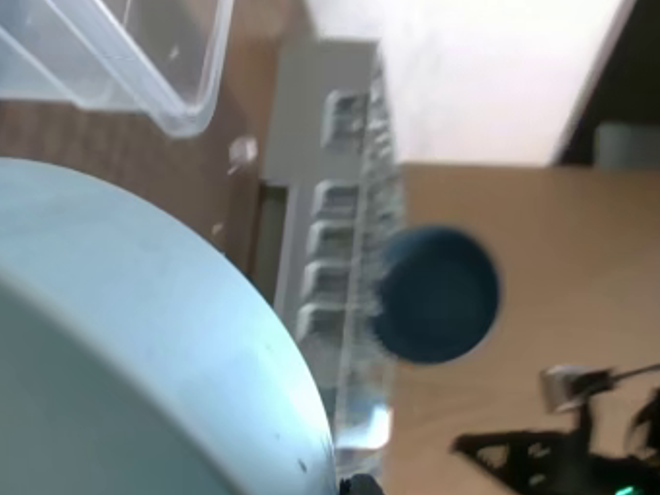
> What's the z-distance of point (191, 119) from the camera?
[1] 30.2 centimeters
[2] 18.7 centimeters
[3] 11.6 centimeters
[2] 18.7 centimeters
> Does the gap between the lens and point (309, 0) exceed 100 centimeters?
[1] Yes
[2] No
[2] No
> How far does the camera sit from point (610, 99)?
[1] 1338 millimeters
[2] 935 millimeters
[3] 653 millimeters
[2] 935 millimeters
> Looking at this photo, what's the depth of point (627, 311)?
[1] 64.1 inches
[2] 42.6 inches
[2] 42.6 inches
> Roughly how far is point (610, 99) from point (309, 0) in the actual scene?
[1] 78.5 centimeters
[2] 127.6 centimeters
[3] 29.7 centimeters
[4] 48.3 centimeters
[4] 48.3 centimeters
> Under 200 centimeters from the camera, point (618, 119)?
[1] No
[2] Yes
[2] Yes
